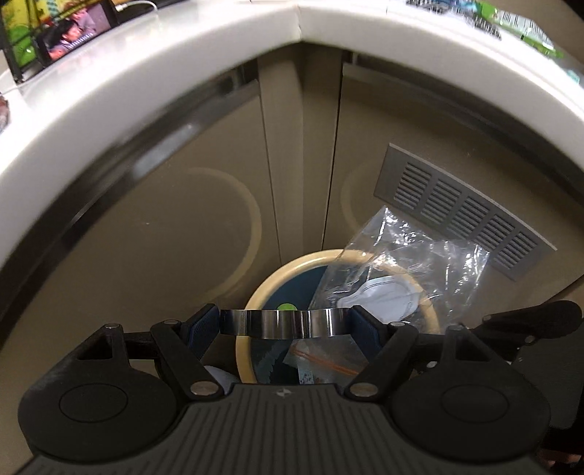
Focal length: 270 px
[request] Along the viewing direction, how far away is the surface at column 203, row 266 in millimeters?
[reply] ~281 millimeters
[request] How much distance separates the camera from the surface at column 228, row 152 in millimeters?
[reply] ~227 millimeters
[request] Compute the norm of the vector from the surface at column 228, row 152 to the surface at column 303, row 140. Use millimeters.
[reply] ~132 millimeters
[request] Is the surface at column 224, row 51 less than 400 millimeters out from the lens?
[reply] Yep
